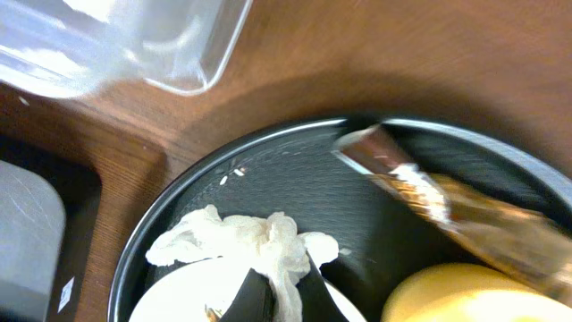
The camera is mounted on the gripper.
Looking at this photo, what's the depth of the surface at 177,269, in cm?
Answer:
20 cm.
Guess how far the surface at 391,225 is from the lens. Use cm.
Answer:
I'd say 20 cm.
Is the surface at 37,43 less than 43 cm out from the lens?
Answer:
Yes.
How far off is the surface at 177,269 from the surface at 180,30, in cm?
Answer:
Straight line: 16 cm.
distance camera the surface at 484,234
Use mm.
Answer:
Maybe 164 mm.
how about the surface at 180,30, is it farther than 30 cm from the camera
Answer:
No.
